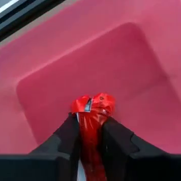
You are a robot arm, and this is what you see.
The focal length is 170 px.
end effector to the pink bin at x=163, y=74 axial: 2.8 in.
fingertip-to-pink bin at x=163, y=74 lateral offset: Right 3.3 in.
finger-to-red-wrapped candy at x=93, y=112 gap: 0.8 in.
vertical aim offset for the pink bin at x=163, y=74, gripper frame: Up 0.5 in.
